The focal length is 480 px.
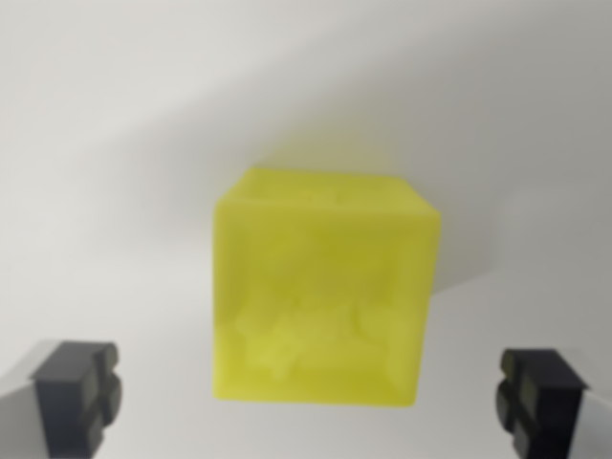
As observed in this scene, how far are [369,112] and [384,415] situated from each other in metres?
0.12

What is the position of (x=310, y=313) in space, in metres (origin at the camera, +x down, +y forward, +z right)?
(0.021, 0.123, -0.001)

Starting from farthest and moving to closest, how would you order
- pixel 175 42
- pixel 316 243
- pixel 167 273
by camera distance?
pixel 167 273
pixel 175 42
pixel 316 243

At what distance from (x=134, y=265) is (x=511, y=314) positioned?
141 millimetres

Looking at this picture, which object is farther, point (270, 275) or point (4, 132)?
point (4, 132)

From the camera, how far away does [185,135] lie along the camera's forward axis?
16.4 centimetres

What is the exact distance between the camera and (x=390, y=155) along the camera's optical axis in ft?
0.54

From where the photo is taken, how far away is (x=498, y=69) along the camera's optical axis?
158 millimetres

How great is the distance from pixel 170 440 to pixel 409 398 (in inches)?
4.68

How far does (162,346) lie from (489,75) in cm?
15.2

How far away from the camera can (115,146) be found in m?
0.17

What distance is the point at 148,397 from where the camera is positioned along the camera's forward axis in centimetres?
19.4

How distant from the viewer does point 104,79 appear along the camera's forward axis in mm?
159

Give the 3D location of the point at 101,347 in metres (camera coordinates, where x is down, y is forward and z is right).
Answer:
(0.024, 0.101, -0.044)

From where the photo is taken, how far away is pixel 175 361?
18.9 centimetres

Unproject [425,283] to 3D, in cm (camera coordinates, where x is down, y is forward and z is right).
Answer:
(1.3, 11.9, 2.7)

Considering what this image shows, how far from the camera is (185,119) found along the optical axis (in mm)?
162

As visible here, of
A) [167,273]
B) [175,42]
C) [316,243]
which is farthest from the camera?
[167,273]

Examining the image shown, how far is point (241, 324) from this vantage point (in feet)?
0.41

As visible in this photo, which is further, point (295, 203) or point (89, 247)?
point (89, 247)

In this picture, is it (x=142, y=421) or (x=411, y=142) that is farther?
(x=142, y=421)

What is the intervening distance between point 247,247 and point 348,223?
2.6 centimetres
